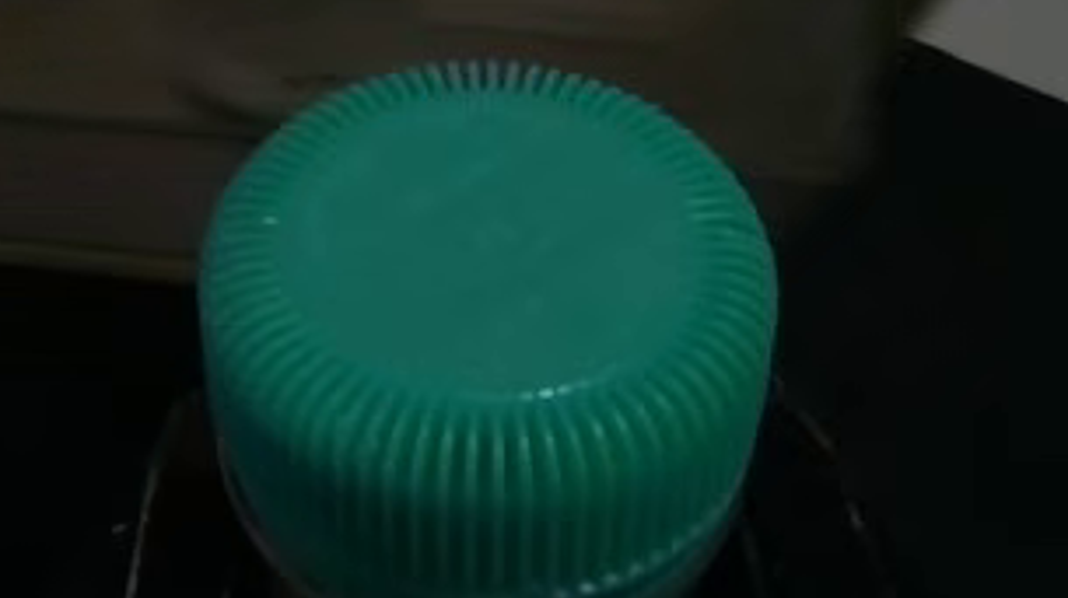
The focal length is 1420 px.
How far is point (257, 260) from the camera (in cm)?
7.2
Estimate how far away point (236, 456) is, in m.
0.07
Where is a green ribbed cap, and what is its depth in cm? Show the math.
Pixel: (488, 295)
Opposite edges: (208, 354), (768, 354)
Size in pixels = 768 − 208 = 560 px
Physical size ≈ 2.8 cm
Depth = focal length × physical size / size in pixels = 1420 × 2.8 / 560 = 7.1 cm
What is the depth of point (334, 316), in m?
0.07
